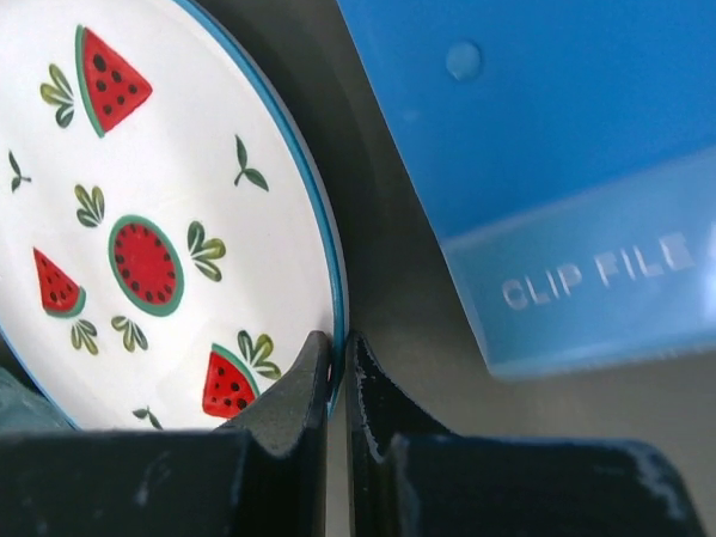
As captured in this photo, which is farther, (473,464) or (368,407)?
(368,407)

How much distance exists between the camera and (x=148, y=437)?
34 mm

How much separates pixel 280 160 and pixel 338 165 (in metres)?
0.018

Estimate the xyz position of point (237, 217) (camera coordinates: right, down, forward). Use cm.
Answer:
(-4.0, -1.7, 15.5)

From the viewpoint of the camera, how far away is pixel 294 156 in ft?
0.441

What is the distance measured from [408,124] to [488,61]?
0.023 m

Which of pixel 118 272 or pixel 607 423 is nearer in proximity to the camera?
pixel 607 423

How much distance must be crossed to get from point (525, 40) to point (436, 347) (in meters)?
0.088

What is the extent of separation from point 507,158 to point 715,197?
0.134 ft

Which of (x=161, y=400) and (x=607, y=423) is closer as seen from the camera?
(x=607, y=423)

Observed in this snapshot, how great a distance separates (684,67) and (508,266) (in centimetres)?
5.1

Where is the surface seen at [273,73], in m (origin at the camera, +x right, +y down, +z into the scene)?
(-0.026, -0.059, 0.142)

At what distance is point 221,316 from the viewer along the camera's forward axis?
17.3 centimetres

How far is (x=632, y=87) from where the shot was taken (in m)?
0.093

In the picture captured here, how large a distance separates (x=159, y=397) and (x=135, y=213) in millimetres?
85

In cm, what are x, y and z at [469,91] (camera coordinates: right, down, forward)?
(2.5, -4.0, 10.7)

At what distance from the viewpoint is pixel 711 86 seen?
0.288ft

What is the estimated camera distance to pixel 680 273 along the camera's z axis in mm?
98

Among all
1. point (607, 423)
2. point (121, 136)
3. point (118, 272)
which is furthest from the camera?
point (118, 272)

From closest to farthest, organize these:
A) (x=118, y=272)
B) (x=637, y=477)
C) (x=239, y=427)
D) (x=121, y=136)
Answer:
1. (x=637, y=477)
2. (x=239, y=427)
3. (x=121, y=136)
4. (x=118, y=272)

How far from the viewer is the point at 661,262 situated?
3.90 inches

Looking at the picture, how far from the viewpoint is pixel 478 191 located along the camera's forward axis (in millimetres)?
112

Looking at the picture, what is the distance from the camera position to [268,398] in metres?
0.091
